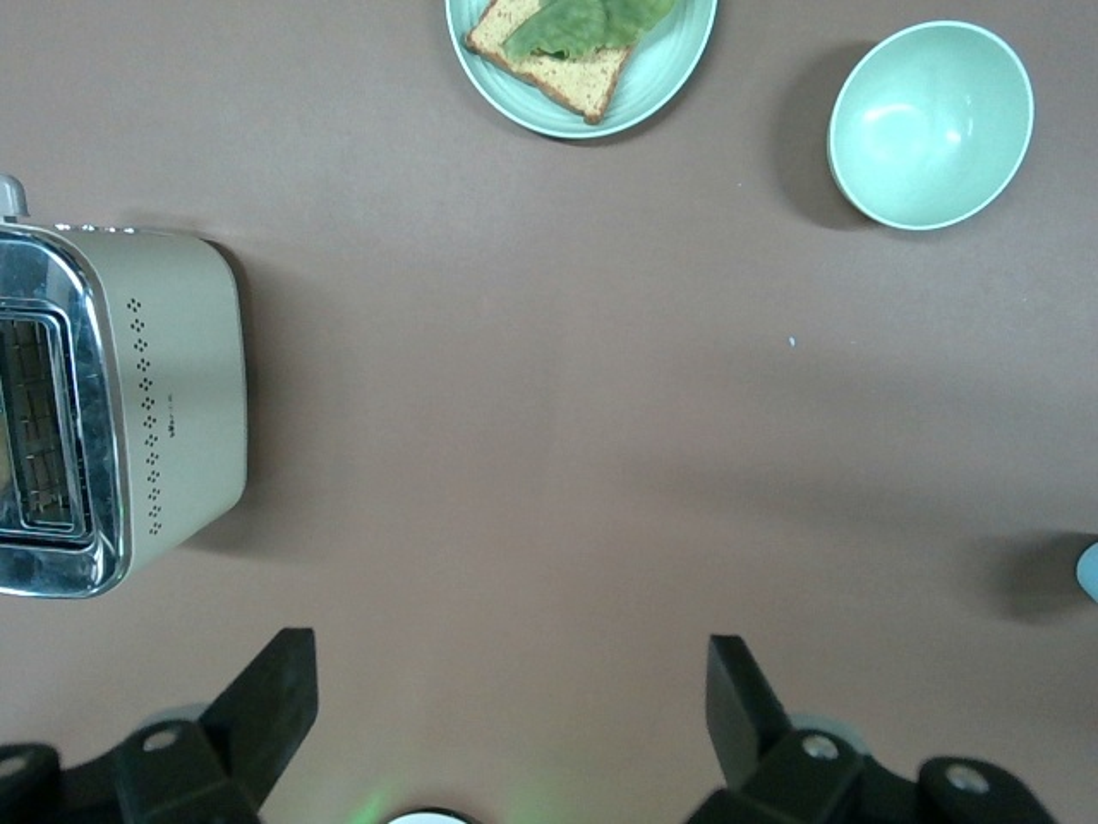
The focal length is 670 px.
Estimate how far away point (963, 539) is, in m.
0.58
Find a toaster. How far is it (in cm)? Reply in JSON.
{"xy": [124, 404], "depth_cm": 43.5}
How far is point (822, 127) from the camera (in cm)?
51.0
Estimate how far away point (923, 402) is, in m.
0.55
